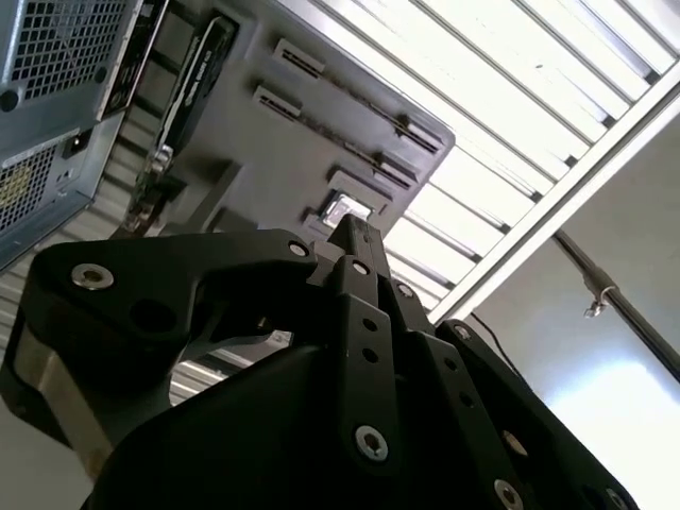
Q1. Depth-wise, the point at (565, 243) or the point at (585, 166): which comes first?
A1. the point at (585, 166)

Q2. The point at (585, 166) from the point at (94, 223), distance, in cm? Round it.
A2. 45 centimeters

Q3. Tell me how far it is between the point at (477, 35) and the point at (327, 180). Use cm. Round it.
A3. 16 centimeters

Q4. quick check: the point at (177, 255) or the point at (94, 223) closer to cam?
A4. the point at (177, 255)

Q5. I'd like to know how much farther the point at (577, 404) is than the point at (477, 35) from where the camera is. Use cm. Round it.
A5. 141 centimeters

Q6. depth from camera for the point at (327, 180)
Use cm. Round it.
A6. 36 centimeters

